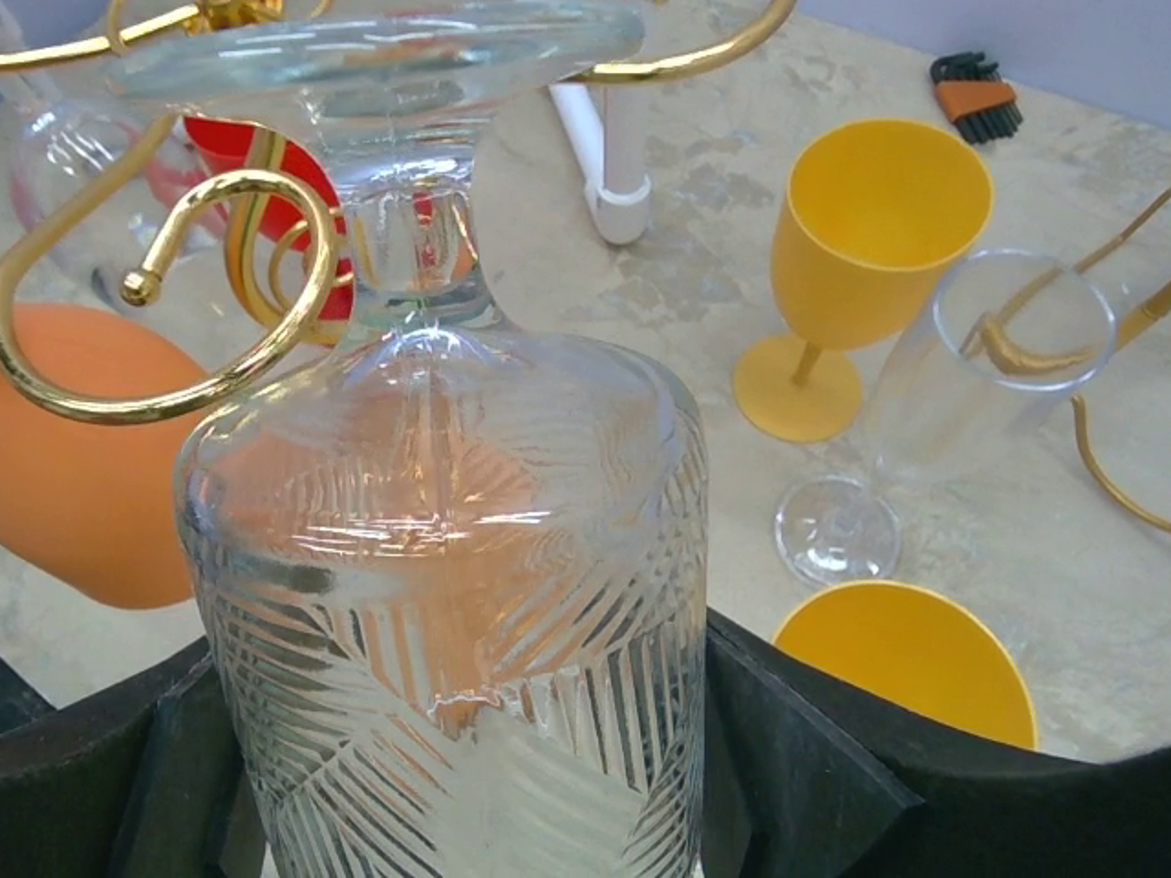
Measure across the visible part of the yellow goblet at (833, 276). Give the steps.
Physical size: about 18.0 cm
Endpoints: (743, 410), (935, 128)
Apparent size = sqrt((935 - 743)^2 + (410 - 128)^2) = 341 px
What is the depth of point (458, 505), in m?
0.080
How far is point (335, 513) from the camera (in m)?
0.080
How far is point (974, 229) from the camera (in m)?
0.323
